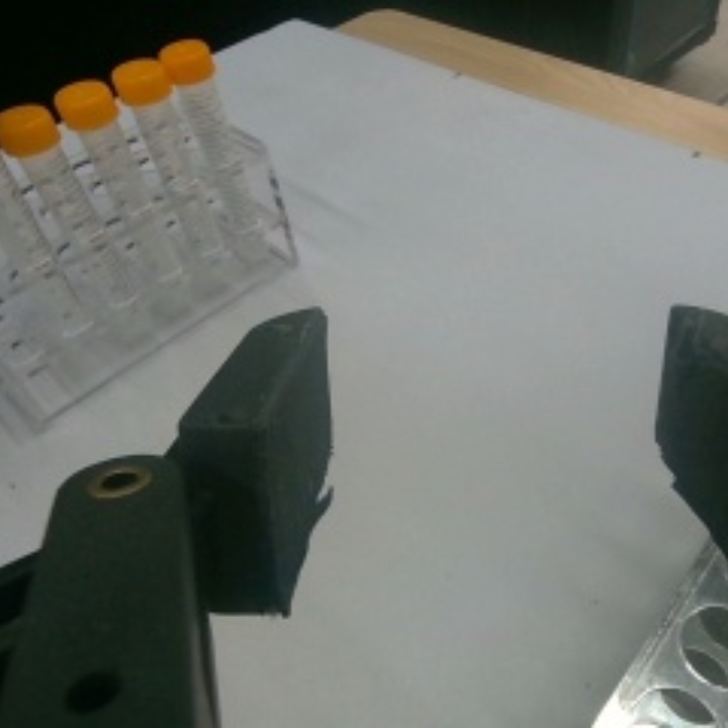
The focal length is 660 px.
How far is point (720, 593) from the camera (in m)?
0.158
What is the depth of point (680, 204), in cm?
38.1
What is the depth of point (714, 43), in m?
2.103
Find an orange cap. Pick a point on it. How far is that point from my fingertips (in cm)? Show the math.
Where the fingertips would meet: pixel (500, 402), depth ~ 11.2 cm
Orange cap: pixel (86, 98), depth ~ 25.2 cm
Ahead = object depth - fingertip depth = 25.2 - 11.2 = 14.0 cm
Right of the fingertips ~ -14.8 cm
Down from the fingertips ~ -10.9 cm
Straight-line distance = sqrt(ahead**2 + right**2 + down**2) = sqrt(14.0**2 + (-14.8)**2 + (-10.9)**2) = 23.1 cm
